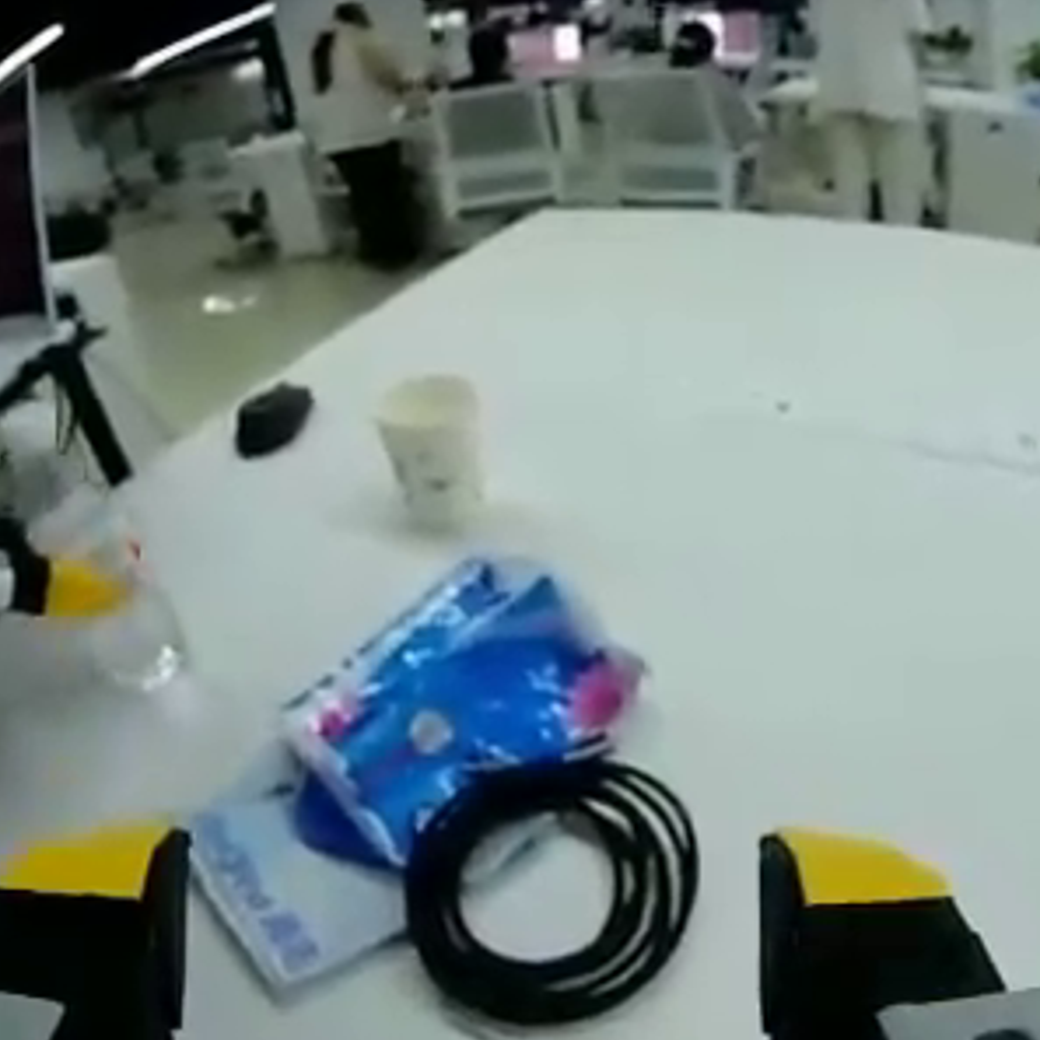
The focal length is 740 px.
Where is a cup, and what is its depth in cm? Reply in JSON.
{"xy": [432, 435], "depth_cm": 43.8}
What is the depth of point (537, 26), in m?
3.13
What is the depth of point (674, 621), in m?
0.38
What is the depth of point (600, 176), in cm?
303.5
